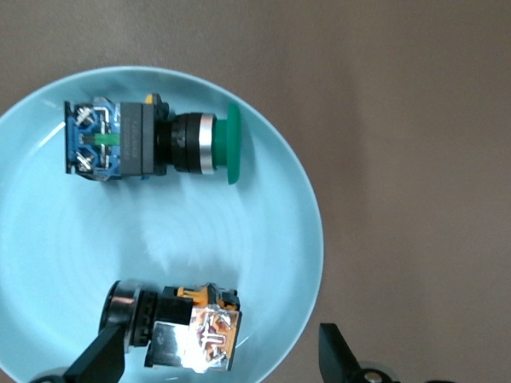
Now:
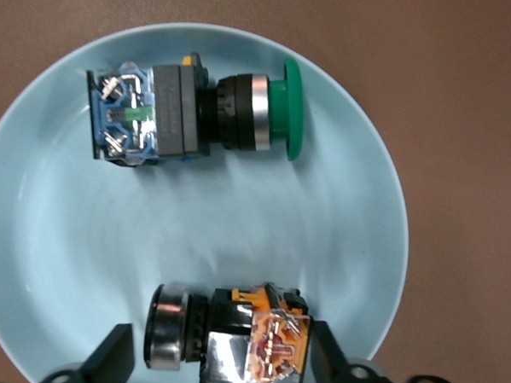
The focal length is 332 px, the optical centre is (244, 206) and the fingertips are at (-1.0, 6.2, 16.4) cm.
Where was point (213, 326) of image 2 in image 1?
[158, 317]
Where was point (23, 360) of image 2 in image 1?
out of view
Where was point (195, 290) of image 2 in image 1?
[147, 286]
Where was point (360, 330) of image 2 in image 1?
[285, 325]
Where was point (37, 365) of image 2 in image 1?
[3, 350]
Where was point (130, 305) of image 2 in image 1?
[90, 298]
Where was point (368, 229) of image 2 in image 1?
[294, 242]
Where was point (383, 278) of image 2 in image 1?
[304, 283]
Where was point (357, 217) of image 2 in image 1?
[287, 231]
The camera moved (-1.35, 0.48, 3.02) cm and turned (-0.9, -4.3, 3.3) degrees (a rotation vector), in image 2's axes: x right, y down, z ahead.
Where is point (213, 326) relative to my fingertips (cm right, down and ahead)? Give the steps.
In image 1: (158, 317)
Lens distortion: small
Without the rotation = (158, 317) rotated by (0.9, 4.3, -3.3) degrees = (191, 314)
Shift in x = 191 - 213 = -22 px
Pixels from centre = 191 - 244 = -53 px
Depth = (focal length · move right - pixels from centre · move ahead) / shift = (332 · (-1.35) - (-53) · 3.02) / (-22) = (-448.2 - (-160.06)) / (-22) = -288.14 / (-22) = 13.1 cm
Right of the camera = (x - centre x) · depth / focal length = (213 - 244) · 13.1 / 332 = -1.2 cm
Down from the camera = (y - centre y) · depth / focal length = (326 - 206) · 13.1 / 332 = 4.7 cm
Offset = (right, down, depth) - fingertips = (-1.2, 4.7, 13.1) - (-1.0, 6.2, 16.4) = (-0.2, -1.5, -3.3) cm
Would the fingertips close on that exact spot? maybe
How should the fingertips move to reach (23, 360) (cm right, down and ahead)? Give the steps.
In image 1: out of view, so can't triangulate
Depth by eye ≈ 14.6 cm
Right of the camera = (x - centre x) · depth / focal length = (23 - 244) · 14.6 / 332 = -9.7 cm
Down from the camera = (y - centre y) · depth / focal length = (360 - 206) · 14.6 / 332 = 6.8 cm
Offset = (right, down, depth) - fingertips = (-9.7, 6.8, 14.6) - (-1.0, 6.2, 16.4) = (-8.7, 0.6, -1.8) cm
Would the fingertips close on that exact spot? no
